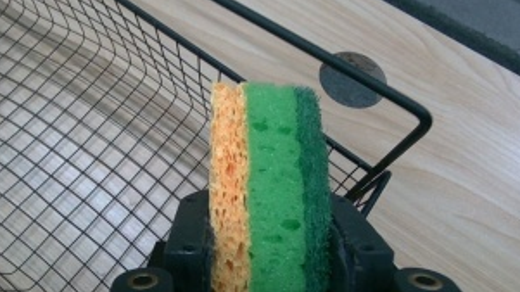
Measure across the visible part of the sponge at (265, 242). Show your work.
Physical span: about 2.4 cm
Endpoints: (216, 242), (325, 243)
Span in the image = sqrt((325 - 216)^2 + (243 - 242)^2) = 109 px
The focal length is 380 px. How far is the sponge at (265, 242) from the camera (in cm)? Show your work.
Depth = focal length * physical span / span in the image = 380 * 2.4 / 109 = 8.4 cm
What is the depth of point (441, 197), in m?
0.239
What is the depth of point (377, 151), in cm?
24.7
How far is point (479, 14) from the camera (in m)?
1.048
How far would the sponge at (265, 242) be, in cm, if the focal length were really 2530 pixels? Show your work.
Depth = focal length * physical span / span in the image = 2530 * 2.4 / 109 = 55.7 cm
